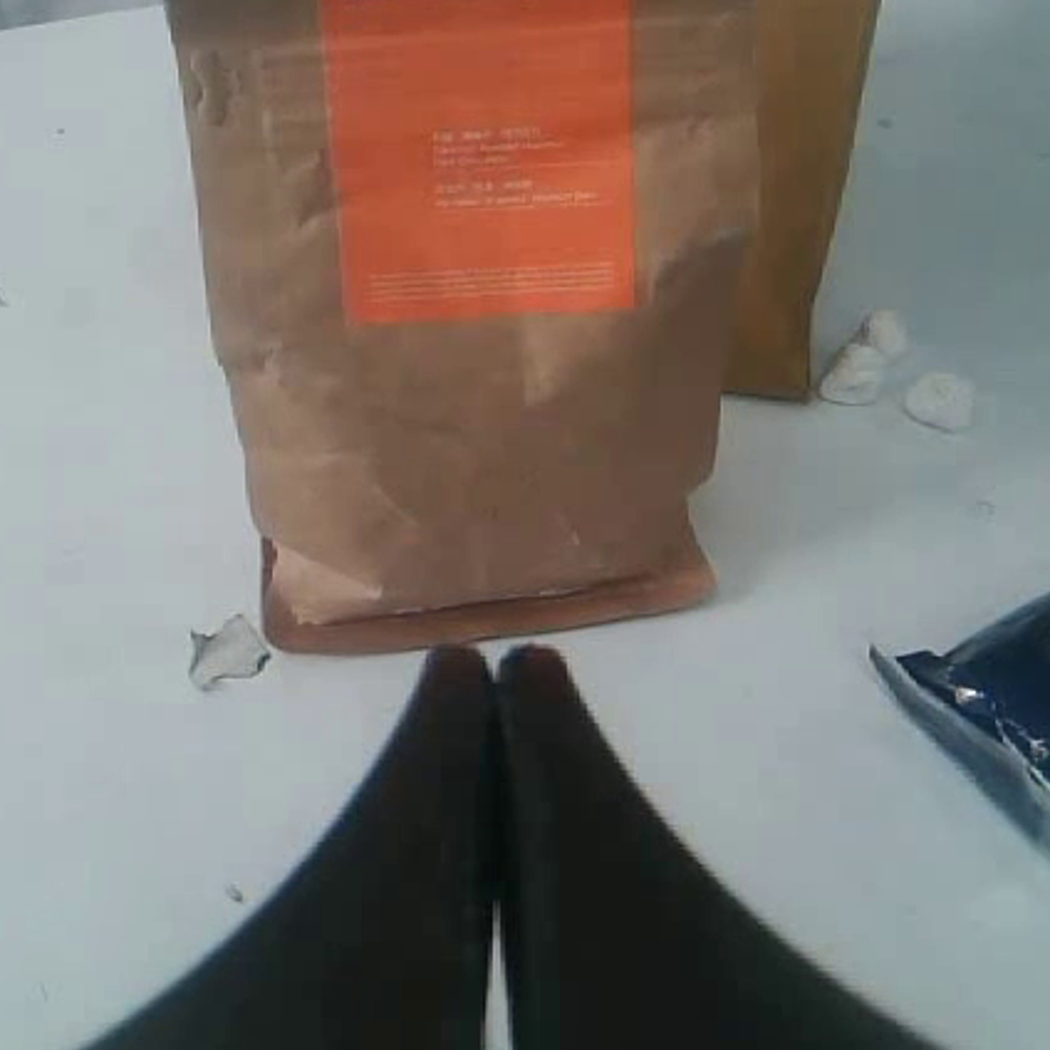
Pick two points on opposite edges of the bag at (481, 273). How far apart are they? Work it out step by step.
Real size ≈ 12.4 cm
Endpoints: (211, 307), (749, 241)
Size in the image = sqrt((749 - 211)^2 + (307 - 241)^2) = 542 px
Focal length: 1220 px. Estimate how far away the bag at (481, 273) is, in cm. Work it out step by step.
Depth = focal length * real size / size in the image = 1220 * 12.4 / 542 = 27.9 cm
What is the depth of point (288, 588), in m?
0.317
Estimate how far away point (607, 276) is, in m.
0.277
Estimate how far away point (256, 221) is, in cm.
26.6
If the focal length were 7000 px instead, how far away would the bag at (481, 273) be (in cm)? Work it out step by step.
Depth = focal length * real size / size in the image = 7000 * 12.4 / 542 = 160.1 cm
